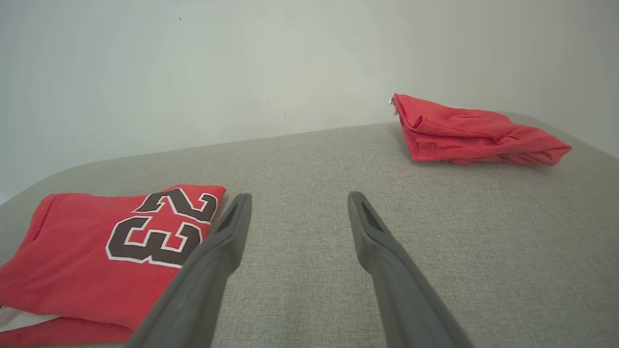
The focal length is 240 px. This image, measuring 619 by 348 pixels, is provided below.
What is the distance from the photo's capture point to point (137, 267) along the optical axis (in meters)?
0.18

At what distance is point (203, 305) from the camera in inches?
2.39

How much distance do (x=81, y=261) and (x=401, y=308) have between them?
0.848ft

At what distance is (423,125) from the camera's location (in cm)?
27.1

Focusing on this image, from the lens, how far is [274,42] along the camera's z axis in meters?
0.56

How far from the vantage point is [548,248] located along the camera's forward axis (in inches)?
7.04

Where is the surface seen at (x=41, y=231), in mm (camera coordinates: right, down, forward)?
(-275, 58, 229)

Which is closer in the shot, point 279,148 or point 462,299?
point 462,299

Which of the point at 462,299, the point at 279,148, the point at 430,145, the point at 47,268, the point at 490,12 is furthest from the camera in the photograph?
the point at 490,12

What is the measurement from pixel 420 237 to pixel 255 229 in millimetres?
153

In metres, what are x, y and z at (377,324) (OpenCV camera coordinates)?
(0.046, 0.101, 0.154)

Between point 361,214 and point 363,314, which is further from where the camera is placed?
point 363,314

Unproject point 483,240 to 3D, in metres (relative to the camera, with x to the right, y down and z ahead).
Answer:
(0.145, 0.055, 0.194)

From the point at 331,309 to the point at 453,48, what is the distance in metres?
0.61

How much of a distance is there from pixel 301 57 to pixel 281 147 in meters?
0.28

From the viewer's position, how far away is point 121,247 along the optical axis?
19.5cm

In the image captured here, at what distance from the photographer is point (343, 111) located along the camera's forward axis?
62.2 centimetres

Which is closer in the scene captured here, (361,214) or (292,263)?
(361,214)

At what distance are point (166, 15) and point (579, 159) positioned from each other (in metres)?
0.77

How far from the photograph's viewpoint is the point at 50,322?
0.573 feet

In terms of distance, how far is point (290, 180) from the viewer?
0.30m

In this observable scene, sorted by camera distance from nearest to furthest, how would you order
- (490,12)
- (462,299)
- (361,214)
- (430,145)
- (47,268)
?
(361,214)
(462,299)
(47,268)
(430,145)
(490,12)

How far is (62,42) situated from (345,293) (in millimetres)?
860
